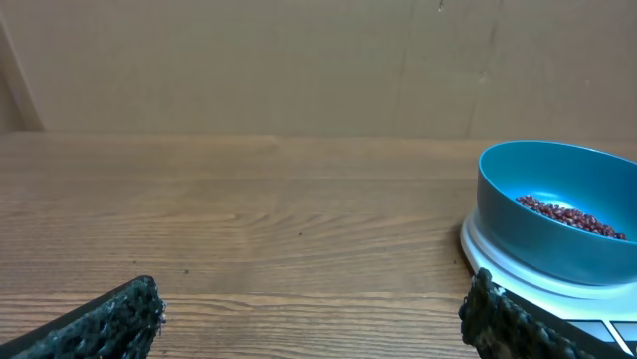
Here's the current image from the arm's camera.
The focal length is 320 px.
Exercise: find the lateral displacement from the fingertips to the scale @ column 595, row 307. -> right by 230 millimeters
Lateral offset, tool tip to the bowl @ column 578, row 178? -> right by 279 millimeters
Check the wrist cam and decide if the hand goes up or down to aim at the scale. -> down
